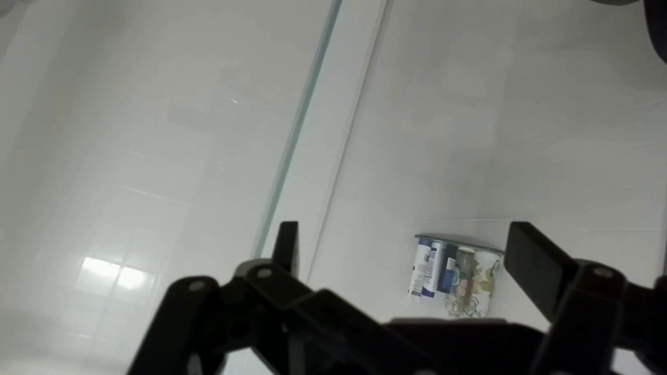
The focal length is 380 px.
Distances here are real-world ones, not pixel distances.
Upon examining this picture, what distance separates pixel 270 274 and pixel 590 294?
89 millimetres

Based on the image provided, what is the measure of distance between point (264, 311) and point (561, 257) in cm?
9.9

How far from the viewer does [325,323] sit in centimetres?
8.8

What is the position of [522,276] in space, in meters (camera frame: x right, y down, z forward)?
(0.073, 0.034, 0.150)

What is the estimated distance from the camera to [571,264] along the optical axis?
0.128m

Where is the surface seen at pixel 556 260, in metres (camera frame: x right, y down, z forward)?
(0.074, 0.024, 0.129)

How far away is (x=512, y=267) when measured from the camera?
157 mm

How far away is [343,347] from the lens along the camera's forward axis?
3.20 inches

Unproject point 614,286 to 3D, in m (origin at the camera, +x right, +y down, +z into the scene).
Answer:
(0.082, 0.029, 0.112)

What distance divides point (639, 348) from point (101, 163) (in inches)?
53.18

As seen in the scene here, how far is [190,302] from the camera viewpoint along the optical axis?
10.0cm

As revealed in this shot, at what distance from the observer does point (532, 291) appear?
0.143 meters

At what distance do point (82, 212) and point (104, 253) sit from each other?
143 mm

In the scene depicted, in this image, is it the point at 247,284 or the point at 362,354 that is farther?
the point at 247,284

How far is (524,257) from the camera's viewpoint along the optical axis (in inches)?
5.83

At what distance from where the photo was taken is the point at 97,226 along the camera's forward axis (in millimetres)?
1187

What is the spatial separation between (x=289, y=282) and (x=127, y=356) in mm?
1383

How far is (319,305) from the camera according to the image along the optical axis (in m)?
0.094

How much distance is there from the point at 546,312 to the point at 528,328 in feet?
0.155
